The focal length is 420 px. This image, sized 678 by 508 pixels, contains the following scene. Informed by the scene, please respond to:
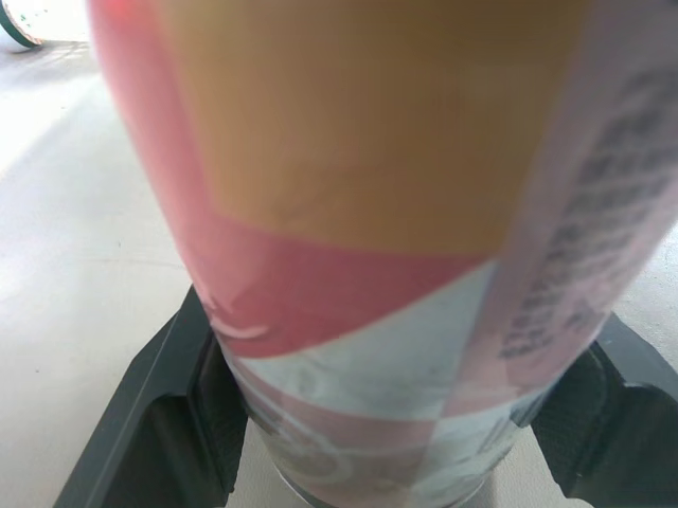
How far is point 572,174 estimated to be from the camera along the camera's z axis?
0.139ft

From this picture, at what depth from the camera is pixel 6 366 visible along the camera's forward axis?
0.334ft

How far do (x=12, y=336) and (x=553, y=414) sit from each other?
5.06 inches

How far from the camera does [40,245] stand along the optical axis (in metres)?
0.133

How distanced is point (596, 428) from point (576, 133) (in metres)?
0.046

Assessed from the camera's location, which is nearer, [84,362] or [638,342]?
[638,342]

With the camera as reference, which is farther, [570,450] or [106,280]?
[106,280]

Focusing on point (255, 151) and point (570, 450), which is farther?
point (570, 450)

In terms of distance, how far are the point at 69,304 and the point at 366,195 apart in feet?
0.359

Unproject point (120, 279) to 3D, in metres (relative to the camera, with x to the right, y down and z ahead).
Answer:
(-0.064, 0.008, 0.121)

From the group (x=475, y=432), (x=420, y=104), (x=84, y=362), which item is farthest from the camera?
(x=84, y=362)

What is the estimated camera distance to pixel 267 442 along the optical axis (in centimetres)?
7.0

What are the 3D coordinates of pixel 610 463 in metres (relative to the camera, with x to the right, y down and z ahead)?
(0.040, 0.031, 0.061)

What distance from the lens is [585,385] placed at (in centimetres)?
6.2

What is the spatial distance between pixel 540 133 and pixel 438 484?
5.3 centimetres

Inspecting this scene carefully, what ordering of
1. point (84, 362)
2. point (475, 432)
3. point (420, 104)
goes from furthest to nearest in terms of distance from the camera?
point (84, 362) → point (475, 432) → point (420, 104)

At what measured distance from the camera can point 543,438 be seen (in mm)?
70

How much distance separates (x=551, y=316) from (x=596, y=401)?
0.017 metres

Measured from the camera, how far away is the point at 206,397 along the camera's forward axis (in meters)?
0.060

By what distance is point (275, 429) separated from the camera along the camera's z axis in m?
0.063

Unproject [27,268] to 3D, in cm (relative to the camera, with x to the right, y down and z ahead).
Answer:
(-9.6, 0.5, 12.6)

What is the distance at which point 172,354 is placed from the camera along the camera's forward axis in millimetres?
62
